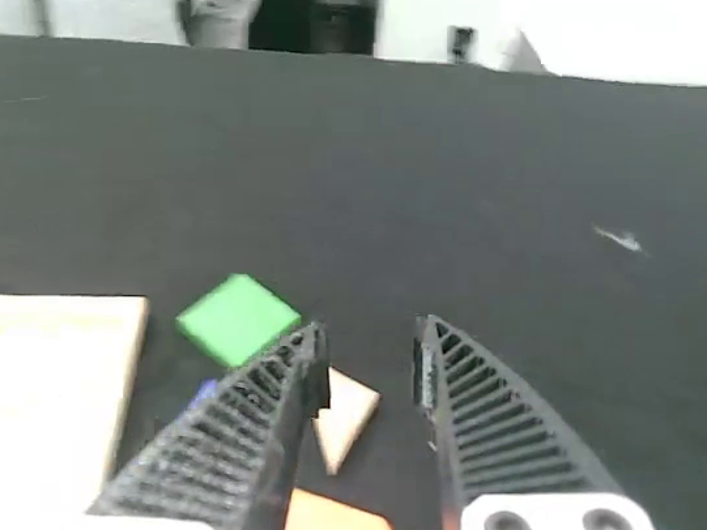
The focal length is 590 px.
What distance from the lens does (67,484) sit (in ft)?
0.68

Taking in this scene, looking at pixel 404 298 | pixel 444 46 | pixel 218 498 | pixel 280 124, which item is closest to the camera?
pixel 218 498

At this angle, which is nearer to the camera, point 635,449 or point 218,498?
point 218,498

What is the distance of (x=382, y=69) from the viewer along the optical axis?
40.4 centimetres

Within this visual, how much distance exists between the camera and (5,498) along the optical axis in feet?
0.67

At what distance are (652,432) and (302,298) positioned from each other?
155 mm

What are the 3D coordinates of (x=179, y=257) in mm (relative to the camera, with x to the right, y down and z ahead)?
(-81, -3, 279)

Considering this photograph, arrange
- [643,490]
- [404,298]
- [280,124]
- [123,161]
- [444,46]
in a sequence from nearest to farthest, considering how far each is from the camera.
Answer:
[643,490] < [404,298] < [123,161] < [280,124] < [444,46]

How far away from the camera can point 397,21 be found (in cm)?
143.3

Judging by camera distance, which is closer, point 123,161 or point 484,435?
point 484,435

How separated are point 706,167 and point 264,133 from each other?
0.27 meters

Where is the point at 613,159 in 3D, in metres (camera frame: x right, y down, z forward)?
(0.158, -0.064, 0.357)

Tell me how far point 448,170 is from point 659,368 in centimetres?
15.0

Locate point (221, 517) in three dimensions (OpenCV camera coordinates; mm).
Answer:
(-18, 34, 82)

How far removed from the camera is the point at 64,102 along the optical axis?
349 mm

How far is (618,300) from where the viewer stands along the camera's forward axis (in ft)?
0.93

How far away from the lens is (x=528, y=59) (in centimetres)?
130.0

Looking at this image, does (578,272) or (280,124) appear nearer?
(578,272)

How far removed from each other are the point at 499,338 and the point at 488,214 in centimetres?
7.9

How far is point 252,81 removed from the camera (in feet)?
1.25

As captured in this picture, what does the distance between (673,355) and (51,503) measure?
25.3cm

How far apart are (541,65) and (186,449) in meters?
1.35

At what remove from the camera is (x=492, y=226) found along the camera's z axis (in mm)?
310
